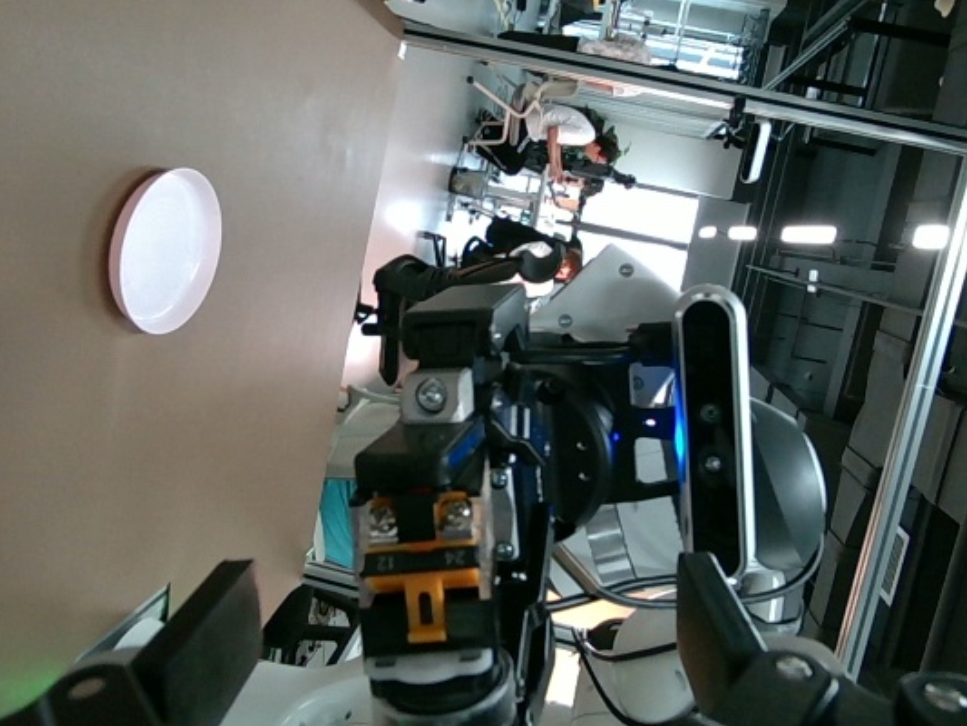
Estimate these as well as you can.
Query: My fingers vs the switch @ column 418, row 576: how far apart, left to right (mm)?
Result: Left: 16mm.
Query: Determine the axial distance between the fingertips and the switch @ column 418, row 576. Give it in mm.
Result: 24mm.
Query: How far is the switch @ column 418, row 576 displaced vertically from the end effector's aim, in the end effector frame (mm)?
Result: Down: 14mm.
